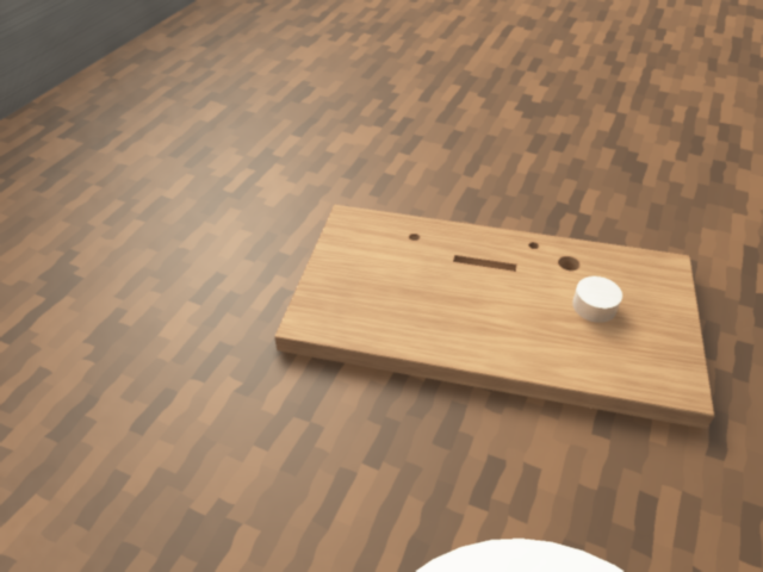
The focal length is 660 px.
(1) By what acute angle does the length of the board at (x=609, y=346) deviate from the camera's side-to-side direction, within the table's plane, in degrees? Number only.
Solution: 13
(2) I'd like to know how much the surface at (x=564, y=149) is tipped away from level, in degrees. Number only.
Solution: 0
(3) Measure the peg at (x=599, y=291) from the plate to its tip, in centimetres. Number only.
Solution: 1.1
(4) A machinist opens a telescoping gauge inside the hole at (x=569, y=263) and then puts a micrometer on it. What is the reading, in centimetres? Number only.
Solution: 1.2
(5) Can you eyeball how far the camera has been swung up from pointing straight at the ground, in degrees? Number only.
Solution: 45
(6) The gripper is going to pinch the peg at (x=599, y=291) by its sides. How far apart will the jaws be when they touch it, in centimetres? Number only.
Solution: 2.2
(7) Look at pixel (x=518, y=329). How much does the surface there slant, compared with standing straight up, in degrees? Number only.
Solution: 90
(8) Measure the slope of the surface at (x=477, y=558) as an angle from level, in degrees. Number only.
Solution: 0
